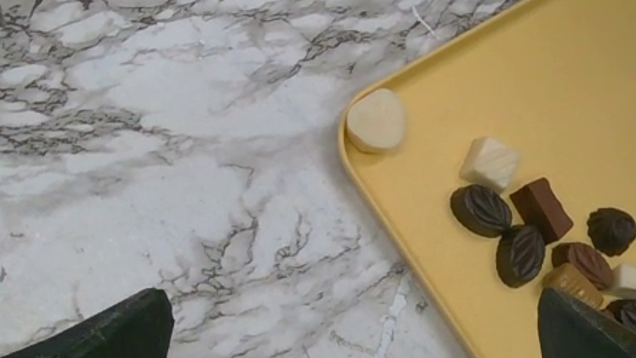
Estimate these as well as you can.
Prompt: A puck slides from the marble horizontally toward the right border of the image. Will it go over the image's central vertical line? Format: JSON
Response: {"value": "yes"}

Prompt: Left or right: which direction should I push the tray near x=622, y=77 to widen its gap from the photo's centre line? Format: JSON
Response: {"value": "right"}

